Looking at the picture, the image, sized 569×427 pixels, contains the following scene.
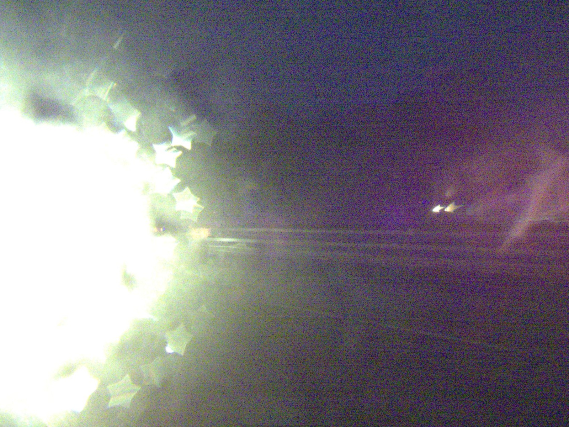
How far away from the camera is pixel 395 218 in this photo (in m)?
39.8

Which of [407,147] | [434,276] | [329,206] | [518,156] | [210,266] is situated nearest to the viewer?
[434,276]

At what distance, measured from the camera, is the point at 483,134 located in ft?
121

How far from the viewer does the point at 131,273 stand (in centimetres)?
1196

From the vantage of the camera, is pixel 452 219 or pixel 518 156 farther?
pixel 452 219

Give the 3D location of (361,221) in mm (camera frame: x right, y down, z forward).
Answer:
(7628, 785, 35146)

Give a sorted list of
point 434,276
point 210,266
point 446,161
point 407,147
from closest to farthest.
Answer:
point 434,276, point 210,266, point 446,161, point 407,147

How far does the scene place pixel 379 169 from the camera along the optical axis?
1642 inches

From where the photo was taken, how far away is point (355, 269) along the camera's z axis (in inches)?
468

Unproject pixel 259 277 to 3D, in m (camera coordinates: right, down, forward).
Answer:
(-2.74, 6.72, 38.74)

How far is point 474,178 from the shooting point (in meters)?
36.9

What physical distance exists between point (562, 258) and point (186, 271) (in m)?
11.0

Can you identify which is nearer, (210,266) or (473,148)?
(210,266)

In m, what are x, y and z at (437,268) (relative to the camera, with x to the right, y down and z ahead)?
(4.15, 1.44, 9.59)

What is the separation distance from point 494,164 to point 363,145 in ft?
62.2

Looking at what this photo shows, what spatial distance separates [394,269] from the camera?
37.1 ft

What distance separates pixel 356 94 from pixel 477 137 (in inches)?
1553

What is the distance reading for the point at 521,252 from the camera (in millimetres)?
8620

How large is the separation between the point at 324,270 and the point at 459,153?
2834 centimetres

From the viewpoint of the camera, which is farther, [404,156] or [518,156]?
[404,156]

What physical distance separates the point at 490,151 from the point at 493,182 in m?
3.08

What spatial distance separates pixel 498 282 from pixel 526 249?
1.99 m

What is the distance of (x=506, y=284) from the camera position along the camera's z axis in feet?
29.1
